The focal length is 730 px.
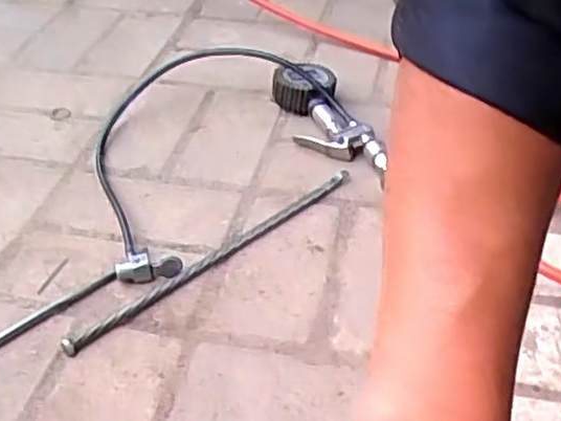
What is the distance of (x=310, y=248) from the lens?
0.684 m

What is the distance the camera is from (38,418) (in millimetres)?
537

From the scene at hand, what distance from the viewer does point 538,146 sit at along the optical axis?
0.278 metres

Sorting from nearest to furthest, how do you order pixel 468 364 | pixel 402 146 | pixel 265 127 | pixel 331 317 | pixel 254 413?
pixel 468 364
pixel 402 146
pixel 254 413
pixel 331 317
pixel 265 127

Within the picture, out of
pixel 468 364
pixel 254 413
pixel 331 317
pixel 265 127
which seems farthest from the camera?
pixel 265 127

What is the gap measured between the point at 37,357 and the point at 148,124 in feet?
1.197

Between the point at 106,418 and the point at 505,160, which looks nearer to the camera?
the point at 505,160

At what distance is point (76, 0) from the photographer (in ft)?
3.649

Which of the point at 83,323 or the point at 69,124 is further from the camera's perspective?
the point at 69,124

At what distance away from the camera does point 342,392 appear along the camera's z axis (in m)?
0.554

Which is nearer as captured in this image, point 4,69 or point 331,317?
point 331,317

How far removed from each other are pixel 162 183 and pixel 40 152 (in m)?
0.153

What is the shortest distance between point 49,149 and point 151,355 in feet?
1.084

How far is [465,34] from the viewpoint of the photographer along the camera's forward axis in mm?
277

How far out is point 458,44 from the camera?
27.9 cm

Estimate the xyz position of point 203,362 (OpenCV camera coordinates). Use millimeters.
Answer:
(-61, 121, 580)

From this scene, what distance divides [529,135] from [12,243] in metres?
0.542

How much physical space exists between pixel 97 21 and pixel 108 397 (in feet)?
2.228

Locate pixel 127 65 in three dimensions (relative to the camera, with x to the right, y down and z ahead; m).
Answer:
(-0.202, -0.191, 0.958)

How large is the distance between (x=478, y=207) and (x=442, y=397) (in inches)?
2.84

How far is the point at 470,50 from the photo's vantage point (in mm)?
276

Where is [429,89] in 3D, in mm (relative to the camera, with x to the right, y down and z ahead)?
(58, -47, 287)

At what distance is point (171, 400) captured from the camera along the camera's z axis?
0.551 metres
